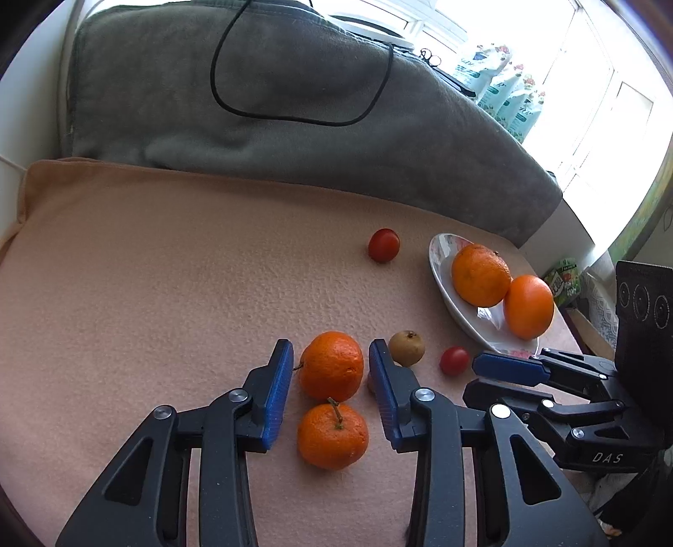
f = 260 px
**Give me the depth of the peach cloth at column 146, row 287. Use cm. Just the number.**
14.2

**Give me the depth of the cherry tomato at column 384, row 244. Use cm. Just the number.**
23.7

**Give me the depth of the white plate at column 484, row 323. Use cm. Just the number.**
24.4

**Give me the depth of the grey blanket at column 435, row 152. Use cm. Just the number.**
25.8

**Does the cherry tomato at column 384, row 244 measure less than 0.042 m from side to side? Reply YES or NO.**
YES.

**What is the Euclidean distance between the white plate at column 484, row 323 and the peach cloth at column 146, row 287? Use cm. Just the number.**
31.2

